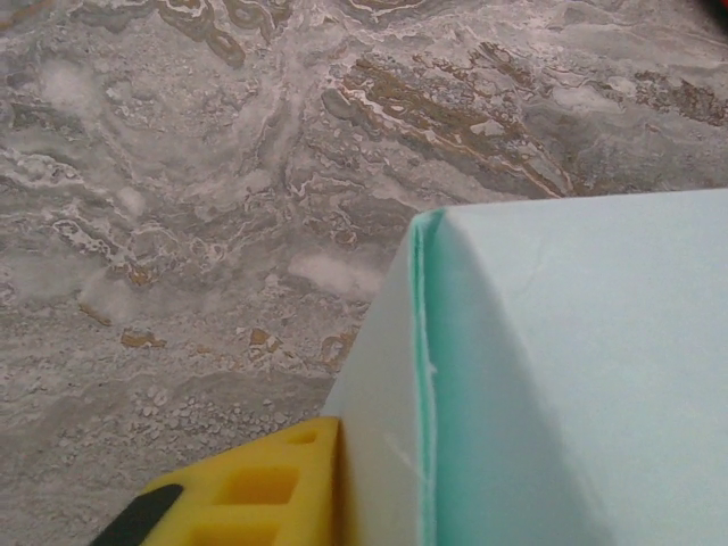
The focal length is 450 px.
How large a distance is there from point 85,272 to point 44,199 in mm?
27

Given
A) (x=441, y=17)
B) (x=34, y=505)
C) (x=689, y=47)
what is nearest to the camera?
(x=34, y=505)

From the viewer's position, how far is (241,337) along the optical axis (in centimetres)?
13.7

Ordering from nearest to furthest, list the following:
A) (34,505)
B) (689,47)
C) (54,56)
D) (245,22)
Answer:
1. (34,505)
2. (54,56)
3. (245,22)
4. (689,47)

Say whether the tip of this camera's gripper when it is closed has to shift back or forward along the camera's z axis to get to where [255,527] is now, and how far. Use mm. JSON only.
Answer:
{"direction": "back", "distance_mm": 35}

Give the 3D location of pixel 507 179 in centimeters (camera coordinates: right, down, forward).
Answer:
(5.8, -3.9, 18.6)

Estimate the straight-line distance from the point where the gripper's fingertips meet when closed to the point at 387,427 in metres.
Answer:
0.03

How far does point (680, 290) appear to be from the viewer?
2.69 inches

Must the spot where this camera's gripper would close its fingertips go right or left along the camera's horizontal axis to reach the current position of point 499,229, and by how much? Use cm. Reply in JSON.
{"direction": "right", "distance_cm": 2.0}

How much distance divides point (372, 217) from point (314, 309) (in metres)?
0.04

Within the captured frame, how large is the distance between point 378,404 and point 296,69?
0.487 ft

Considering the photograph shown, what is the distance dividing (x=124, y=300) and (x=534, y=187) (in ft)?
0.53

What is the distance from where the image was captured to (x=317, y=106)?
17.3cm

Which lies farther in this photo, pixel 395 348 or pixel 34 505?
pixel 34 505

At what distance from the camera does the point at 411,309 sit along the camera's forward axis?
0.07 m

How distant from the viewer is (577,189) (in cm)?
19.5

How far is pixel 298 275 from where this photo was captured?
0.485 ft

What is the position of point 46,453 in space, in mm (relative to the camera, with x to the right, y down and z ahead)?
(-83, 46, 114)

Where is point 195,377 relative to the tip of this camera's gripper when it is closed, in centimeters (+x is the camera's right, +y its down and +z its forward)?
(-5.2, -0.5, 3.6)

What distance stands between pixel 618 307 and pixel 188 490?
67 mm

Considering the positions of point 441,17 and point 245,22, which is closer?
point 245,22

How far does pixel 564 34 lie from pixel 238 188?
7.54 inches

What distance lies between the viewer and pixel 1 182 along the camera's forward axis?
13.3 cm

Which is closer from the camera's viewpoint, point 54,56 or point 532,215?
point 532,215

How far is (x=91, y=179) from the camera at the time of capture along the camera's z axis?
140mm

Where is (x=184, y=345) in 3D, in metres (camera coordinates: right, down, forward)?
(-0.055, 0.021, 0.131)

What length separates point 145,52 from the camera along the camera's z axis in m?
0.16
